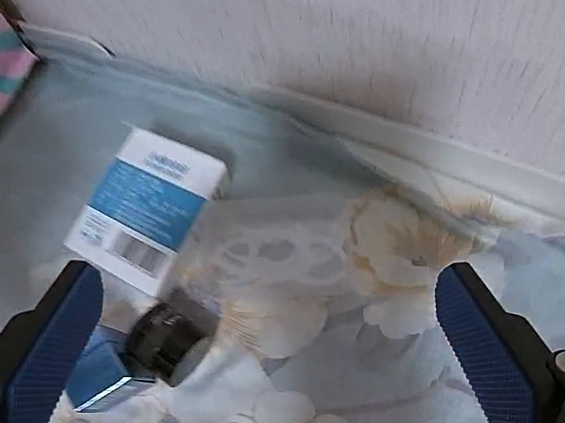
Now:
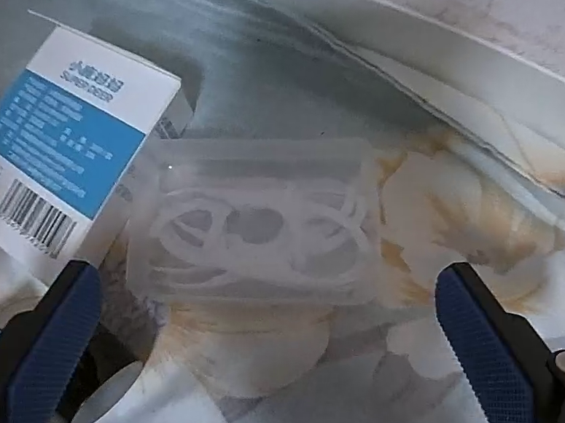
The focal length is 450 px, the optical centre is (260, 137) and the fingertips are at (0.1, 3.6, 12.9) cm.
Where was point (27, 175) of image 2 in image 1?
[129, 228]
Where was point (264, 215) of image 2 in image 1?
[282, 244]
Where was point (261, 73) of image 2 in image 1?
[272, 154]
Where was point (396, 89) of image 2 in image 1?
[358, 162]
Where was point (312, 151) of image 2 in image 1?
[309, 203]
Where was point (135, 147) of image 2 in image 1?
[200, 207]
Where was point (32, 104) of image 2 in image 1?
[126, 182]
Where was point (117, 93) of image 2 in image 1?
[185, 174]
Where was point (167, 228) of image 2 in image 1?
[221, 256]
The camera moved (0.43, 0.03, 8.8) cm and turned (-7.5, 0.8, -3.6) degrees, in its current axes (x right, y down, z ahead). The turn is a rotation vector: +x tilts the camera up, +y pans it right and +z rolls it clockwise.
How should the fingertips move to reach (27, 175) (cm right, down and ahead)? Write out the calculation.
In image 1: (129, 228)
Lens distortion: too large to triangulate
Depth ≈ 13.6 cm
Right of the camera ≈ -7.8 cm
Down from the camera ≈ 1.3 cm
From the fingertips = (right, down, depth) − fingertips = (-7.8, 1.3, 13.6) − (0.1, 3.6, 12.9) = (-7.9, -2.3, 0.7) cm
Between the fingers? no
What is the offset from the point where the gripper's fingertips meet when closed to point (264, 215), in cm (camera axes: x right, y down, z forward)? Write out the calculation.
In image 1: (282, 244)
Lens distortion: too large to triangulate
Depth ≈ 13.9 cm
Right of the camera = (x − centre x) × depth / focal length = (264 − 260) × 13.9 / 450 = 0.1 cm
Down from the camera = (y − centre y) × depth / focal length = (215 − 137) × 13.9 / 450 = 2.4 cm
From the fingertips = (right, down, depth) − fingertips = (0.1, 2.4, 13.9) − (0.1, 3.6, 12.9) = (0.0, -1.2, 1.0) cm
Between the fingers? maybe
